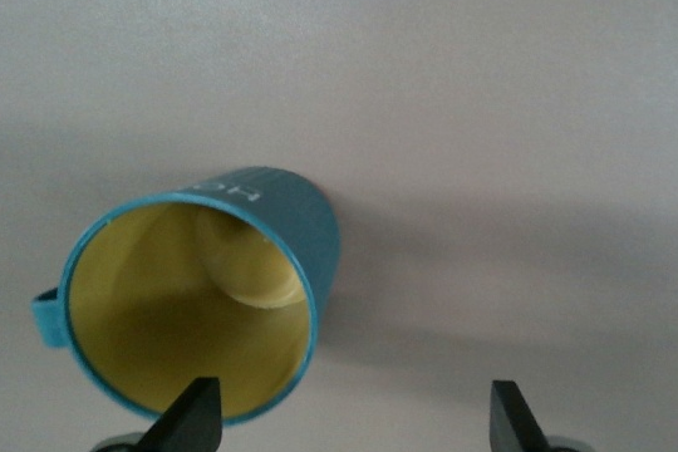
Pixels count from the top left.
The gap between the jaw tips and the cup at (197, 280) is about 12.2 centimeters.
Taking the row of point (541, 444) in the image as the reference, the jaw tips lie above it.
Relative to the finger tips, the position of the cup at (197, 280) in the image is higher.
